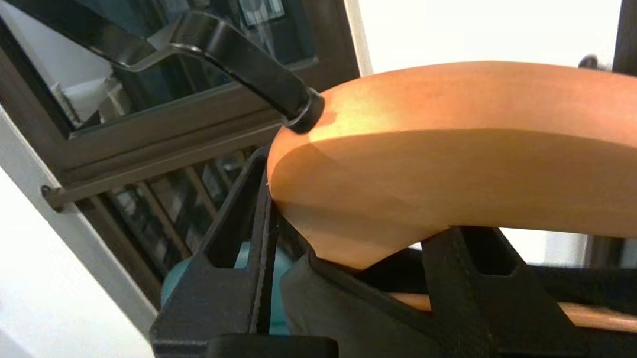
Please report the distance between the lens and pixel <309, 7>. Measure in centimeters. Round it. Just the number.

80

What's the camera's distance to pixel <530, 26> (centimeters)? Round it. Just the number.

69

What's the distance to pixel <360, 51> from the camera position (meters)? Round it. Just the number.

0.82

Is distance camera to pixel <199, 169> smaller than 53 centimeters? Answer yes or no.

No.

